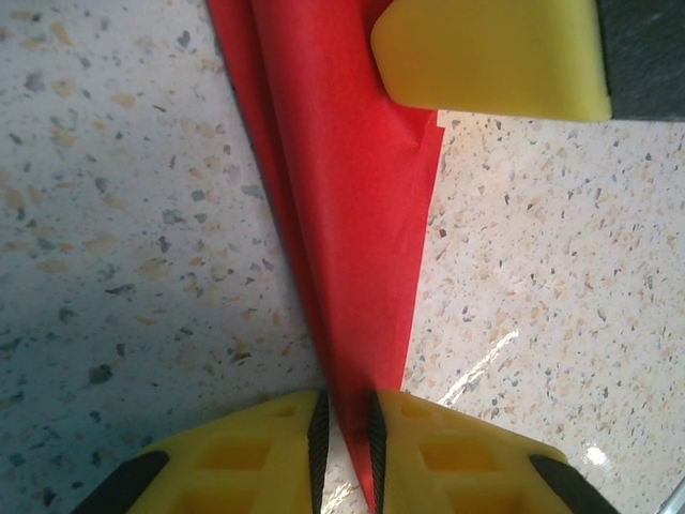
dist the surface at x=517, y=307 to the surface at x=313, y=408: 7 centimetres
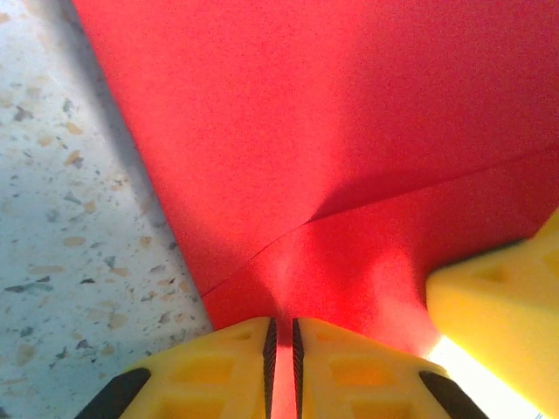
dist the surface at x=495, y=227 to the surface at x=66, y=322: 10 centimetres
